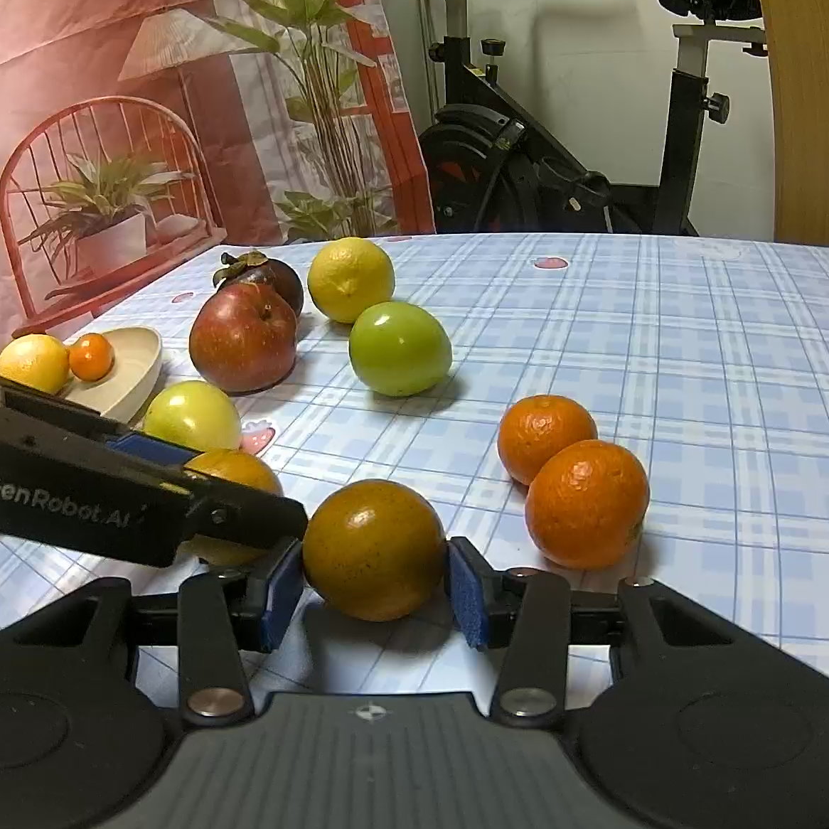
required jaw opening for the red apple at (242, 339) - 60 mm
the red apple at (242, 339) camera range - 277 mm
